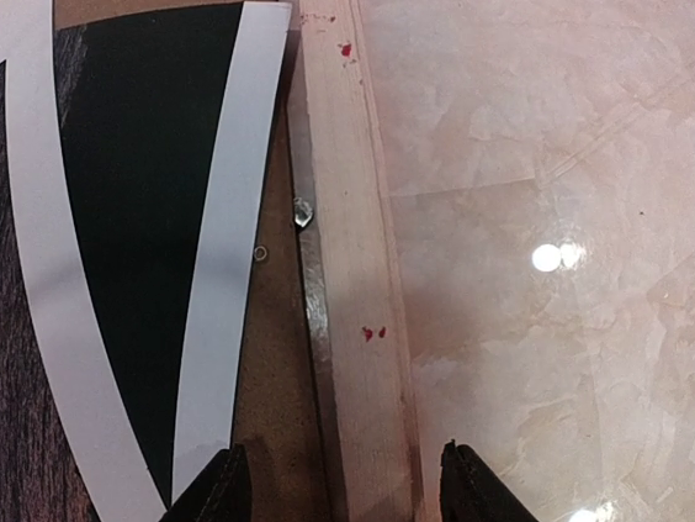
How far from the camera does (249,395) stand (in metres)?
0.110

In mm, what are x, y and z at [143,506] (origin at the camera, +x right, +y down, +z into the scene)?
(-58, 71, 103)

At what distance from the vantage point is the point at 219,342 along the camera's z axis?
11.1 centimetres

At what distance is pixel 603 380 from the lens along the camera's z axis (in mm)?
114

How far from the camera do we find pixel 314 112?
106 mm

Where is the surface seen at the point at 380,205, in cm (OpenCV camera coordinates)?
(0.8, -1.3, 10.3)

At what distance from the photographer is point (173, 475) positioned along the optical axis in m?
0.104

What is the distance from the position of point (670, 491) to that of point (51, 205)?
0.754 ft

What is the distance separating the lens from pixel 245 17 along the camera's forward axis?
12.8 cm

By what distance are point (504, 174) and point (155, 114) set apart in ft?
0.360

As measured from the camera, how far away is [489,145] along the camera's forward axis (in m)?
0.127

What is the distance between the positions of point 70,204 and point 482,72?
0.141 meters

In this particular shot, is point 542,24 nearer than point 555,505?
No

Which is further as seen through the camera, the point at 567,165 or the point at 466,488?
the point at 567,165

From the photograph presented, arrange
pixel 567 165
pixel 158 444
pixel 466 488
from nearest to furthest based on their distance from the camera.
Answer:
pixel 466 488 → pixel 158 444 → pixel 567 165

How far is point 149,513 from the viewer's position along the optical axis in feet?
0.335

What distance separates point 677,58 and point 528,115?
0.310ft

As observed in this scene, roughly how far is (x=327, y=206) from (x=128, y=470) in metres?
0.093

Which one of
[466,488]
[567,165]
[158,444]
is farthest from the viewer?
[567,165]

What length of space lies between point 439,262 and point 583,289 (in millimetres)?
47

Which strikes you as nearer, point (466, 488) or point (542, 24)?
point (466, 488)

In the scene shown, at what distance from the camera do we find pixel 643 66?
0.135 metres

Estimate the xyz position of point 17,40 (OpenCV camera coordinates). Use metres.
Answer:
(-0.140, -0.093, 0.131)
